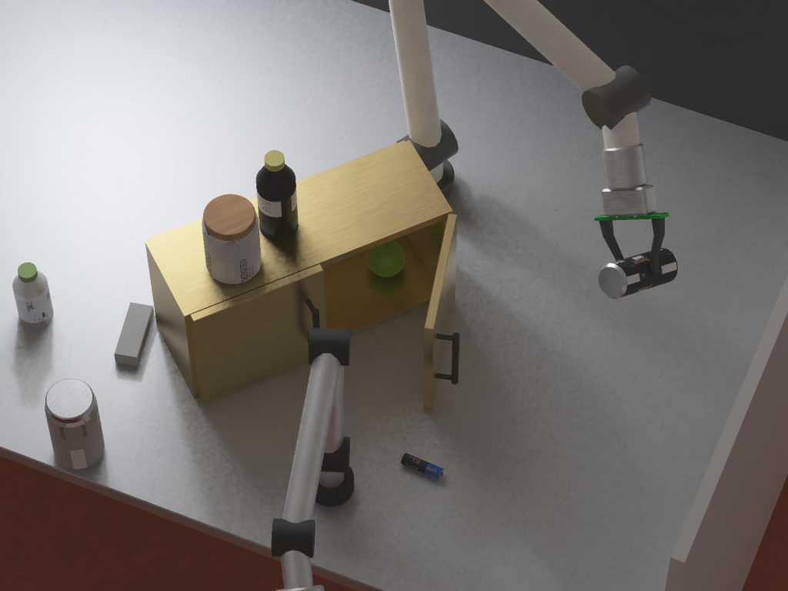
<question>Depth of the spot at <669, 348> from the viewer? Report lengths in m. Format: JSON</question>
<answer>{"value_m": 4.2}</answer>
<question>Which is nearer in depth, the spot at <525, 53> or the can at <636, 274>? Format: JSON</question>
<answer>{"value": "can at <636, 274>"}</answer>
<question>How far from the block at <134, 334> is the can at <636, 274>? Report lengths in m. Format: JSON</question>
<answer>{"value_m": 0.8}</answer>
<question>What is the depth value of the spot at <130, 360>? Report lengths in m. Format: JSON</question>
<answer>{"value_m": 4.2}</answer>
